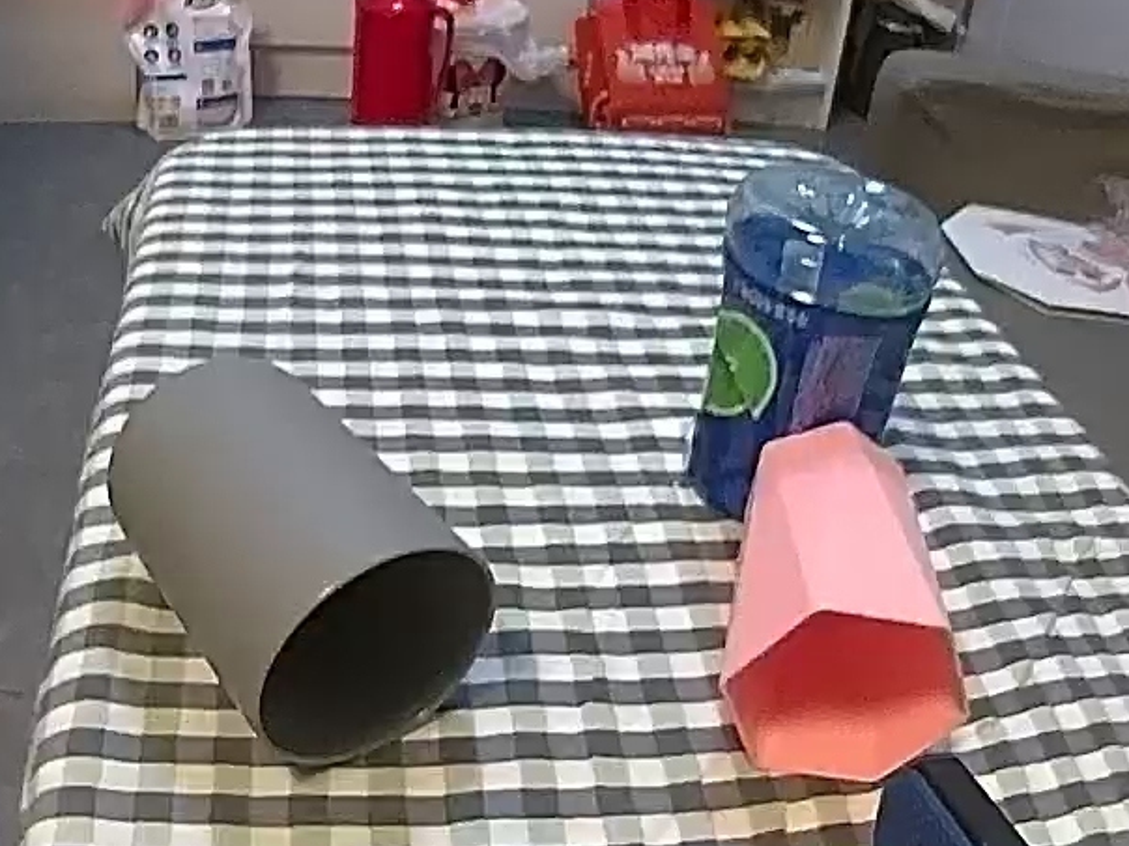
Input: Does the gray cup seen at x=240, y=564 measure less than 2 in from side to side?
A) Yes B) No
Output: B) No
Input: How long do you think the gray cup seen at x=240, y=564 is?
A) 7.8 in B) 4.6 in
Output: B) 4.6 in
Input: What's the depth of the blue cup seen at x=830, y=260 in this frame?
A) 13.0 in B) 8.7 in C) 19.6 in D) 29.6 in
Output: A) 13.0 in
